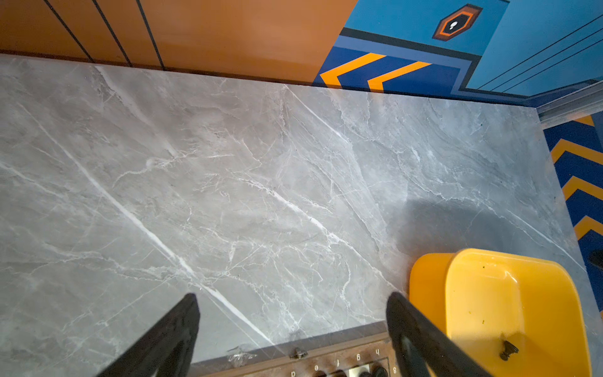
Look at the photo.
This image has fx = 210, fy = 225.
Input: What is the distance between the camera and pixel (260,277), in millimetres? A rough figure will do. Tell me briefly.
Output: Roughly 237 millimeters from the viewpoint.
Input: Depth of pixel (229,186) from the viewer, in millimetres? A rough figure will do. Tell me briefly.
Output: Around 245 millimeters.
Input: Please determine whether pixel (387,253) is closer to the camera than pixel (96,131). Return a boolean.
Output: False
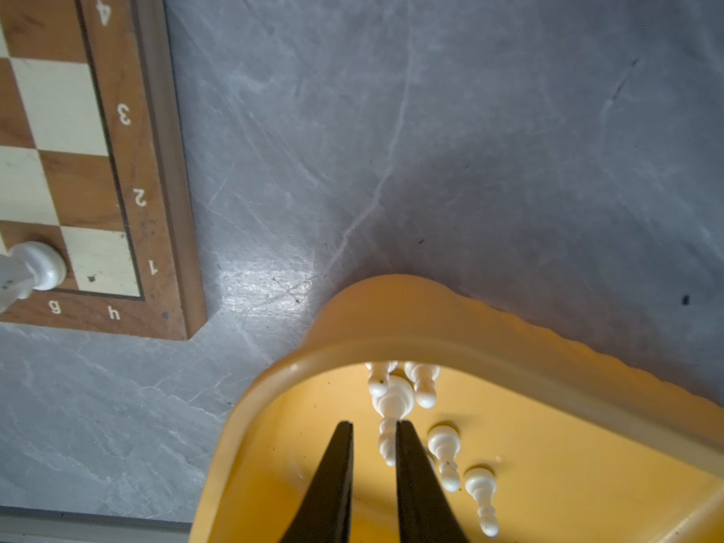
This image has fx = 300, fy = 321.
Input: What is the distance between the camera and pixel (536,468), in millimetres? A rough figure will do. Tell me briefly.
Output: Roughly 156 millimeters from the viewpoint.
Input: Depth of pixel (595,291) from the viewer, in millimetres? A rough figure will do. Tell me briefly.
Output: Around 123 millimeters.
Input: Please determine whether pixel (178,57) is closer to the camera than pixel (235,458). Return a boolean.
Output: False
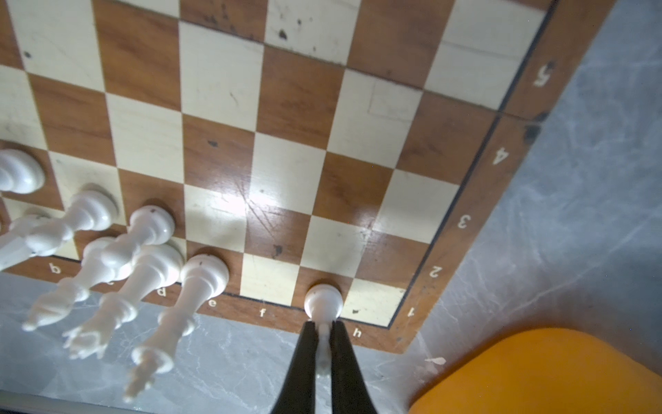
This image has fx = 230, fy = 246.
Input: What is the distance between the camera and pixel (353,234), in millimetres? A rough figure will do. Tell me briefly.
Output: Roughly 97 millimeters from the viewpoint.
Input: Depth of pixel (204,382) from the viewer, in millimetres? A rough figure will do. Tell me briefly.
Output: Around 176 millimeters.
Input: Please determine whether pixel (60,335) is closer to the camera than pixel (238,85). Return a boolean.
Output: False
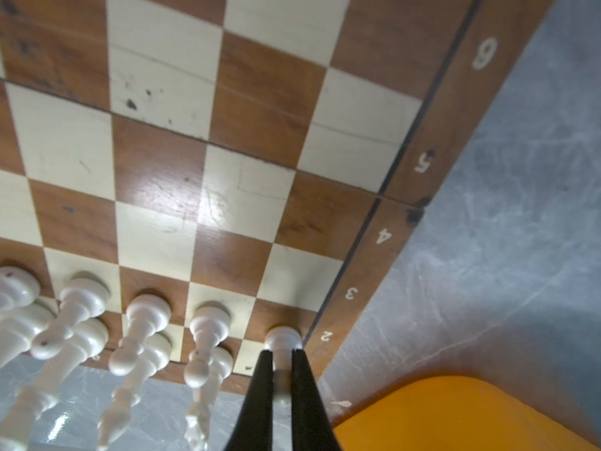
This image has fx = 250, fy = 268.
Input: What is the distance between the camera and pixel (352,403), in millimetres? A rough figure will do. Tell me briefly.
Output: Roughly 170 millimeters from the viewpoint.
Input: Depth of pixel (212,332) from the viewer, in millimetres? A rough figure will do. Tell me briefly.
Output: Around 96 millimeters.
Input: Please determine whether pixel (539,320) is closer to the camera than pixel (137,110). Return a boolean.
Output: False
